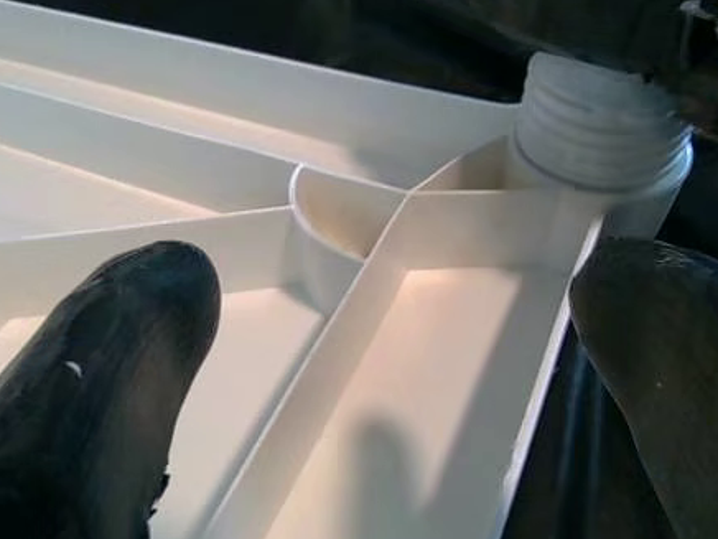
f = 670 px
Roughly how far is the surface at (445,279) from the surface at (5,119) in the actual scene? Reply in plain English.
A straight line from the surface at (445,279) to the surface at (5,119) would be 178 mm long.
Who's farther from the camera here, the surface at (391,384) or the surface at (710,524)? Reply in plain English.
Ranking the surface at (391,384) and the surface at (710,524) by depth, the farther comes out as the surface at (391,384).
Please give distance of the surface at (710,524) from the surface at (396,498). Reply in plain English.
The surface at (710,524) and the surface at (396,498) sit about 94 mm from each other.
